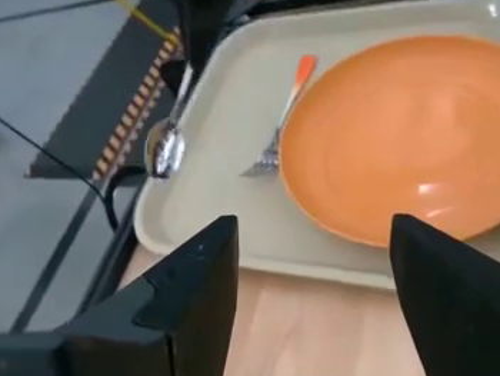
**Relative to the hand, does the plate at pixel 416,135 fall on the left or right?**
Easy: right.

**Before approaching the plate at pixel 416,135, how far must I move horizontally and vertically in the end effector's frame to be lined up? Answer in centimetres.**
Go 12.3 centimetres to the right and 7.3 centimetres down.

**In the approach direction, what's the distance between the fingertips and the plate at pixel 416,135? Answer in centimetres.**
Something like 33.1 centimetres.

